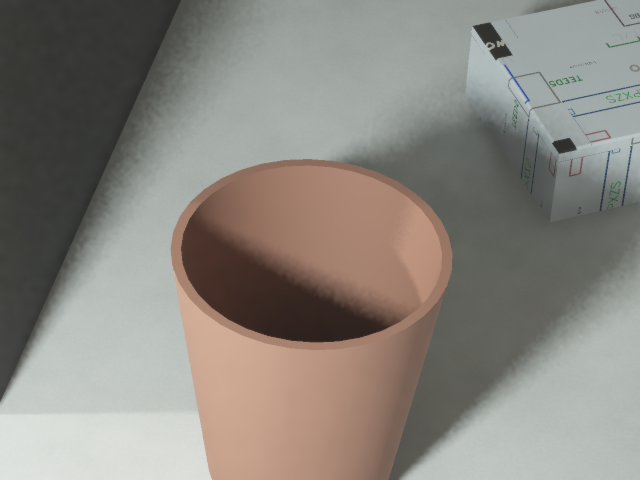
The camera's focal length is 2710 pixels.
* **depth of the cup seen at 307,286:** 0.832 m
* **the surface at 19,14 z distance from camera:** 0.788 m
* **straight-line distance the cup seen at 307,286 to the surface at 215,410:** 0.060 m
* **the surface at 197,17 or the surface at 437,273 nearer camera:** the surface at 437,273
* **the surface at 39,200 depth:** 0.853 m
* **straight-line distance the surface at 197,17 to the surface at 125,373:** 0.187 m
* **depth at the surface at 139,466:** 0.834 m
* **3D dist the surface at 139,466 to the surface at 437,273:** 0.119 m
